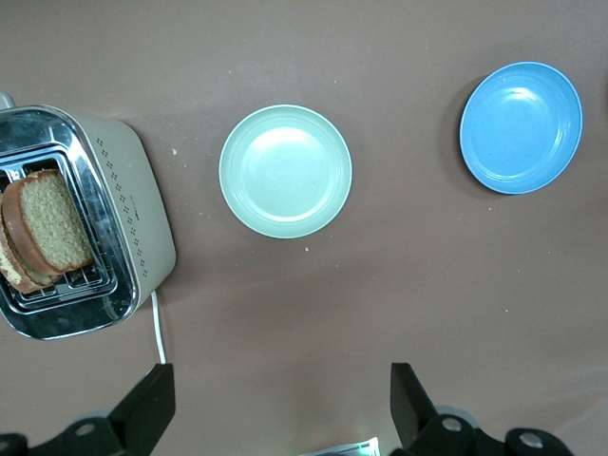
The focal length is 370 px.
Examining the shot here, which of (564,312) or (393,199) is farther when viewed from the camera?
(564,312)

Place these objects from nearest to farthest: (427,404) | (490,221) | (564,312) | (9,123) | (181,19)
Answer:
(427,404) → (9,123) → (181,19) → (490,221) → (564,312)

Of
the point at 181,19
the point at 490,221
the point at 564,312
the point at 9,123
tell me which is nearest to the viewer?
the point at 9,123

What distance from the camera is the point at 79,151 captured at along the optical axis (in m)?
0.374

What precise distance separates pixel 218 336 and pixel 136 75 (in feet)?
1.397

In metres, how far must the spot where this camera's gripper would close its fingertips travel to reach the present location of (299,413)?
0.569

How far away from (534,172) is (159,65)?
60.5 cm

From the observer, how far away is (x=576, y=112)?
22.49 inches

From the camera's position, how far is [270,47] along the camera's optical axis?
0.535 m

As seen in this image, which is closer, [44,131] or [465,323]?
[44,131]

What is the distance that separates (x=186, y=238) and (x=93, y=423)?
49.6 centimetres

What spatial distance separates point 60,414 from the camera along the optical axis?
629 millimetres

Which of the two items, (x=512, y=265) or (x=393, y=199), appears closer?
(x=393, y=199)

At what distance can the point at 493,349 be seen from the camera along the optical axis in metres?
0.668

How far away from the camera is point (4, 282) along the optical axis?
39.6 centimetres

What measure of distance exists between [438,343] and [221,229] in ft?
1.408

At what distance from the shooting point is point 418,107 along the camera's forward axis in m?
0.569

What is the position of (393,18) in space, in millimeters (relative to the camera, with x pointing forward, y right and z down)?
(540, 128, -316)

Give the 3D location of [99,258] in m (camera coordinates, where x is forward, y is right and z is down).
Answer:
(0.398, -0.226, 0.029)

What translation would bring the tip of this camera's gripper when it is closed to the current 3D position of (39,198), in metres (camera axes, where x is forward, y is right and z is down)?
(0.197, -0.255, -0.096)

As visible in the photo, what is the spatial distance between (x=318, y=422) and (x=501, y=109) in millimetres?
619

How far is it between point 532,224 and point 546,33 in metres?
0.299

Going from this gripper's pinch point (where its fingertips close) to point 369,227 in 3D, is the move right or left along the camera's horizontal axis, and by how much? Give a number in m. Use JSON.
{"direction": "right", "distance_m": 0.112}

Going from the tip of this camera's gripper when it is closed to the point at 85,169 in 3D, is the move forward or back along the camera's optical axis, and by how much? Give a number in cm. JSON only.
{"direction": "forward", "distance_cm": 21.3}

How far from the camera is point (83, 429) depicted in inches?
4.03

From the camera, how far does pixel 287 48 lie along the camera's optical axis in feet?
1.762

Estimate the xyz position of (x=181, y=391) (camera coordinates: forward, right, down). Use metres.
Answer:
(0.638, -0.218, 0.279)
